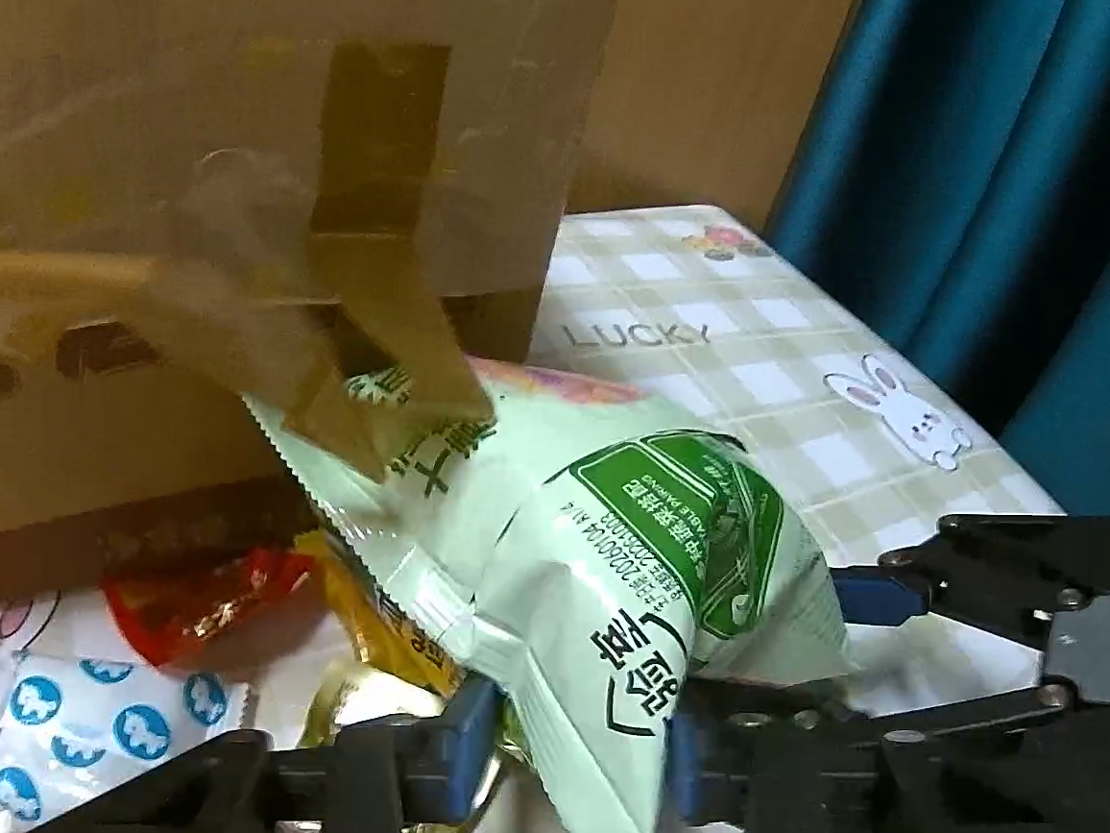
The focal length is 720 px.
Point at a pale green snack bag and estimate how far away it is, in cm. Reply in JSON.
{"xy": [594, 551], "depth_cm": 12.3}
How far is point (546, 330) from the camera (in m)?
0.356
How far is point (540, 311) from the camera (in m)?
0.368
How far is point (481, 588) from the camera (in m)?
0.129
